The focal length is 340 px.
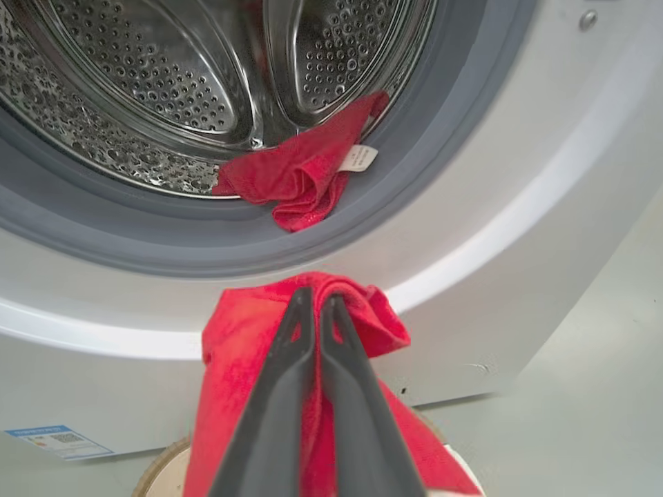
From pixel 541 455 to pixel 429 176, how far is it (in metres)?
0.485

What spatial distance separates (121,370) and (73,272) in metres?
0.106

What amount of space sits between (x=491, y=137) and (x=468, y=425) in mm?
438

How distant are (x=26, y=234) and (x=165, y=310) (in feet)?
0.327

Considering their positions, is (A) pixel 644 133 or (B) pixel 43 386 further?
(B) pixel 43 386

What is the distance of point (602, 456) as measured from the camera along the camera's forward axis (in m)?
0.474

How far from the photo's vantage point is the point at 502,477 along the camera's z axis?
434mm

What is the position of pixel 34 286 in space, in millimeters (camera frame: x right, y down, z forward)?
(-202, 25, 218)

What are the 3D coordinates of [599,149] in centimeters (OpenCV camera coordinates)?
(15.5, -5.7, 19.7)

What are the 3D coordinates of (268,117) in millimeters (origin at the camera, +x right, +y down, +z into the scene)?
(-96, -202, 529)

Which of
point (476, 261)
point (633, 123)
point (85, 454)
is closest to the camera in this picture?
point (633, 123)

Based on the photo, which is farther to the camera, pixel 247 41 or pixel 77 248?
pixel 247 41

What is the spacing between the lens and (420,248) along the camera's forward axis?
0.246 metres

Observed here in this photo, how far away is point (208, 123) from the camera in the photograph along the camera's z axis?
0.523 m

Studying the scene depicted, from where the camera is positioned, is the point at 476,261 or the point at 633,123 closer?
the point at 633,123

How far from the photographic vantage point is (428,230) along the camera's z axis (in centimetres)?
23.7

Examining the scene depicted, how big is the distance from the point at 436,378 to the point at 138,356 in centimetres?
32.9

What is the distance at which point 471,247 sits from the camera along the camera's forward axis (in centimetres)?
24.6

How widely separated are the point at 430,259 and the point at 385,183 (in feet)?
0.239

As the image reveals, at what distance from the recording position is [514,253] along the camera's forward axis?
0.838 ft

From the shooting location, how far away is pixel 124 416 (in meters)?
0.333

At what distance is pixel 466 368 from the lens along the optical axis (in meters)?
0.405

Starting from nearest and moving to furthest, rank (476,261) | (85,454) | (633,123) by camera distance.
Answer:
(633,123)
(476,261)
(85,454)
